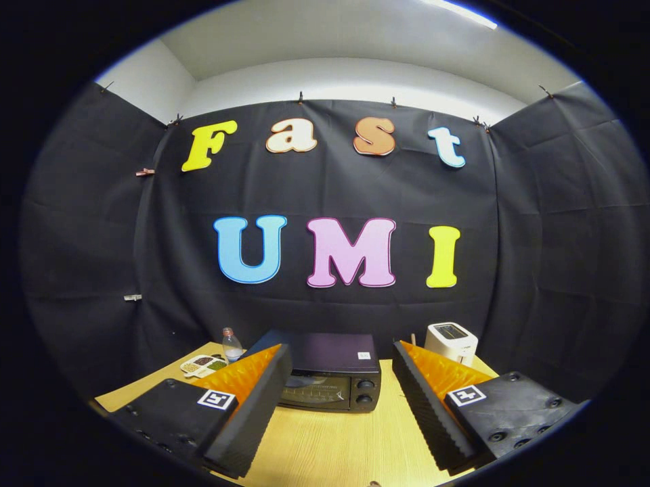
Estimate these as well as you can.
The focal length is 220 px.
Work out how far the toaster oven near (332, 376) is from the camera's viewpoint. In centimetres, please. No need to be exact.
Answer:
about 38cm
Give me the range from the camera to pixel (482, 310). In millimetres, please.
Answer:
about 830mm
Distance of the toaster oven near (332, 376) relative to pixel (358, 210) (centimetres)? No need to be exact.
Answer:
about 71cm
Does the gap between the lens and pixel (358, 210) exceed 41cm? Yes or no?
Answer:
yes
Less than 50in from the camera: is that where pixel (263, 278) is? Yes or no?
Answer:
yes
